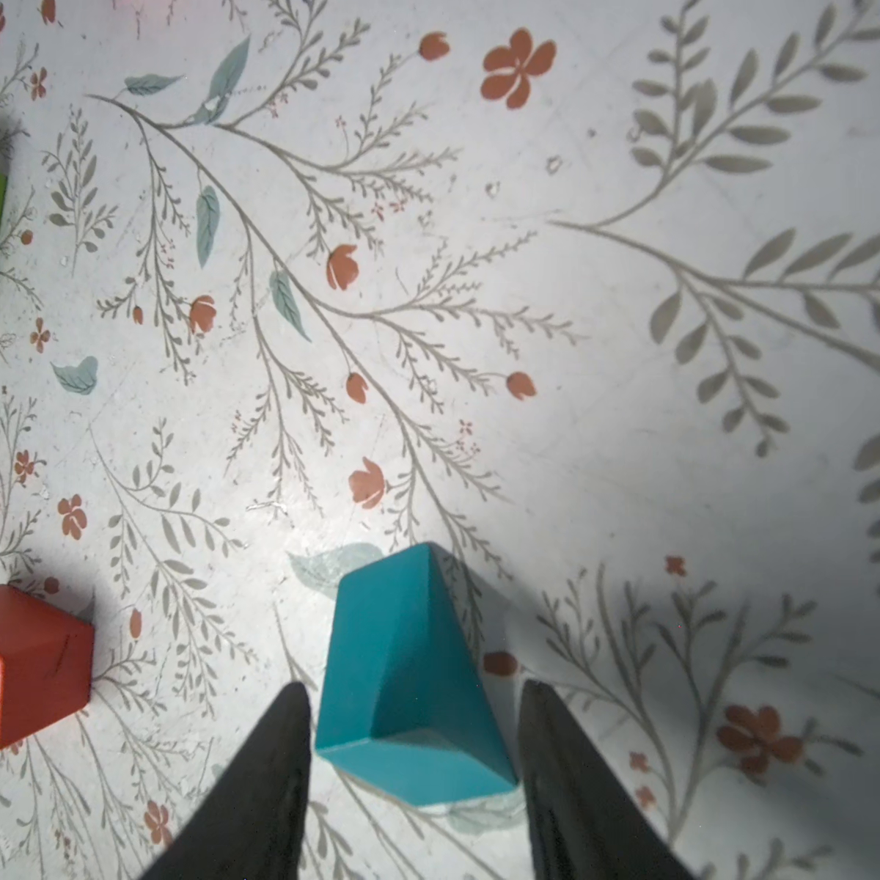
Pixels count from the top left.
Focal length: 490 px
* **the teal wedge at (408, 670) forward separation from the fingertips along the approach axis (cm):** 0.9
